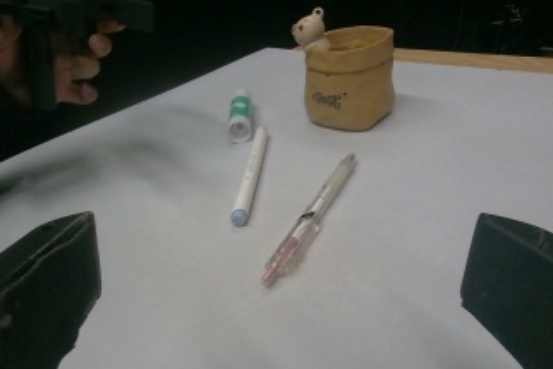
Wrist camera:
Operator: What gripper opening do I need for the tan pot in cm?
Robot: 7.4
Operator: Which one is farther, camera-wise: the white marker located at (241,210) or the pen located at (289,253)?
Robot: white marker
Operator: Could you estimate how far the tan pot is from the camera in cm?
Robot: 32.5
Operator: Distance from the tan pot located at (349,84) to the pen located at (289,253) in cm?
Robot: 17.5
